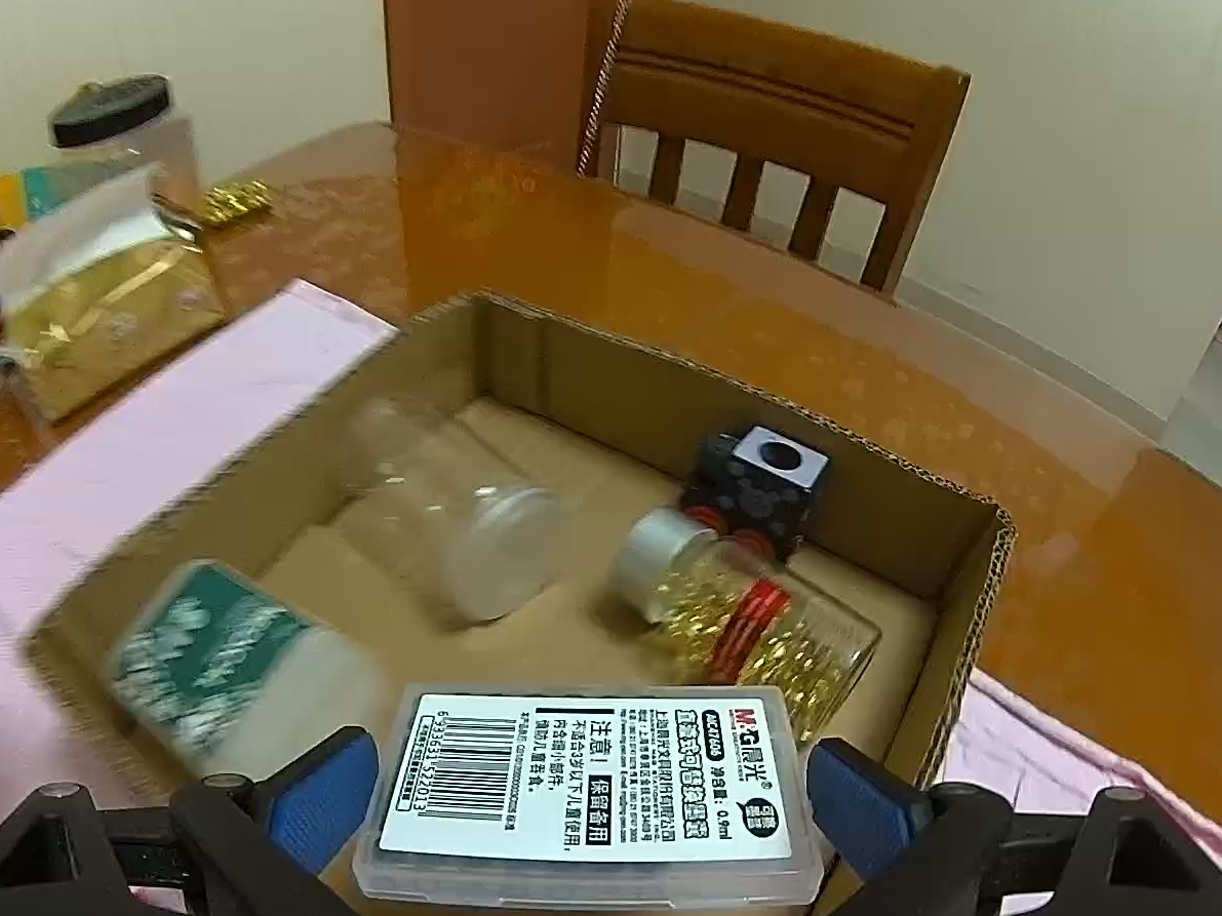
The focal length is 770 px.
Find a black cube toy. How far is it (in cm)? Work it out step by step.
Pixel: (760, 481)
Edges: (696, 461), (812, 513)
Span in the image = sqrt((812 - 696)^2 + (513 - 461)^2) = 127 px
Actual span ≈ 5.0 cm
Distance from the camera = focal length * actual span / span in the image = 770 * 5.0 / 127 = 30.3 cm
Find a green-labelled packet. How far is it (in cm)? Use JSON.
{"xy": [222, 654], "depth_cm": 22.2}
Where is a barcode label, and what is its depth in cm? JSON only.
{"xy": [587, 793], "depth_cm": 13.0}
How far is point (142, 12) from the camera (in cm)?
79.9
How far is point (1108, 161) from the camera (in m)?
1.295
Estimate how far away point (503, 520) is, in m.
0.256
